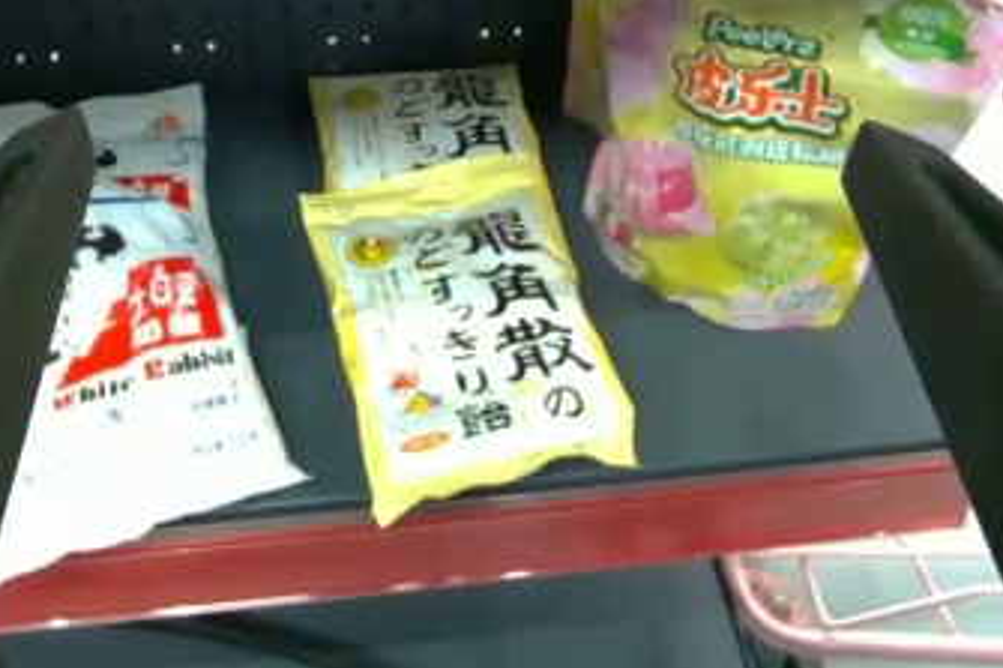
Looking through the camera, the yellow packet near <486, 390> is about 45.3 cm away.
Side to side, the width of the yellow packet near <486, 390> is about 11.7 cm.
